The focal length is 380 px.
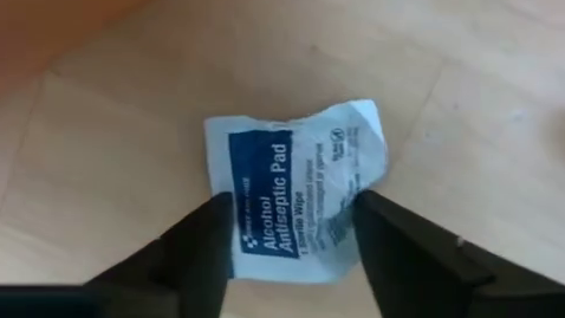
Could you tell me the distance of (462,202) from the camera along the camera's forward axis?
0.358 feet

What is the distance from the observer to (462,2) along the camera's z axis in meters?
0.10

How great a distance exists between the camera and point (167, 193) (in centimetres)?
10.4

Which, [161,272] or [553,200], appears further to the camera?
[553,200]

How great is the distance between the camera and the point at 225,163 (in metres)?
0.10

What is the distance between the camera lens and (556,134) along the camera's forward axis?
0.346 feet

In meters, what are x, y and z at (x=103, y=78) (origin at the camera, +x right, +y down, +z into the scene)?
(-0.047, -0.021, 0.096)

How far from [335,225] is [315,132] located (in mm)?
24

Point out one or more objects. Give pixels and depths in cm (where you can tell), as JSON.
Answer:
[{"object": "wipe", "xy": [297, 207], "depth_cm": 9.5}, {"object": "orange bin", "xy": [15, 21]}]

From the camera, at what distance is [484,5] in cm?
9.6

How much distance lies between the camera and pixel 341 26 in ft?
0.31

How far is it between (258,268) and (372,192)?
0.04 metres

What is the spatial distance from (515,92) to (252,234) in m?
0.08

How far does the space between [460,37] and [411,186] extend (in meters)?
0.04

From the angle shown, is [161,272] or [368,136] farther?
[368,136]

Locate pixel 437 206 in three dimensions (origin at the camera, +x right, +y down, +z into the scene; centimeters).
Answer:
(4.2, 1.3, 10.9)

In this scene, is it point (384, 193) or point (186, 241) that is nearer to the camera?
point (186, 241)

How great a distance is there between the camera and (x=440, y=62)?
0.10 meters
